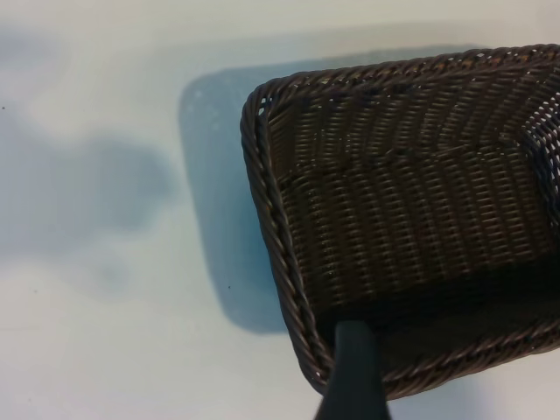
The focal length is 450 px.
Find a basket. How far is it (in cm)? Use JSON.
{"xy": [405, 177], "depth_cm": 36.9}
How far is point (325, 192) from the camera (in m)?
0.350
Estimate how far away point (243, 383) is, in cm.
31.2
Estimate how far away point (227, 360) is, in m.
0.314
